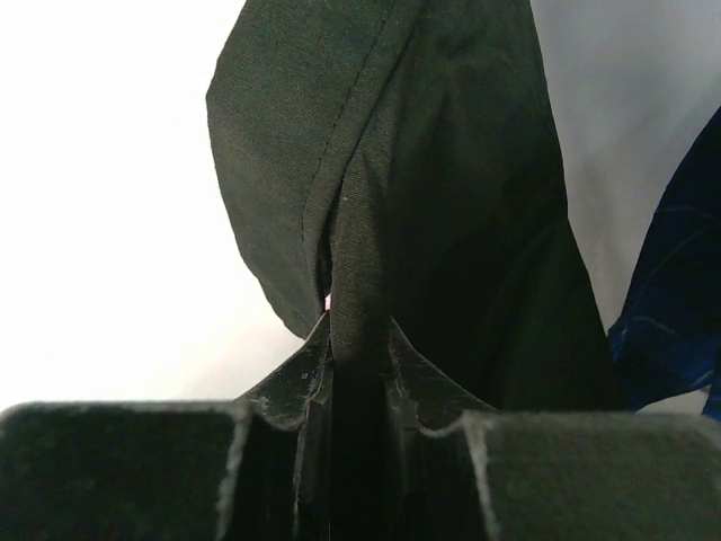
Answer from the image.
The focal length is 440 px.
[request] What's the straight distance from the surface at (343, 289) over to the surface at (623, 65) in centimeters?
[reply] ~34.5cm
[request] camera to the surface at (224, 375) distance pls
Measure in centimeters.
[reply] That's 67.6cm.
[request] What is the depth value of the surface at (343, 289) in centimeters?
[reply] The camera is 9.1cm from the surface at (343, 289).
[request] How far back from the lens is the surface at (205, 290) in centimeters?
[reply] 60.4cm or so.
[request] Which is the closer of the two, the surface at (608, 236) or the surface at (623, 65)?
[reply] The surface at (623, 65), it seems.
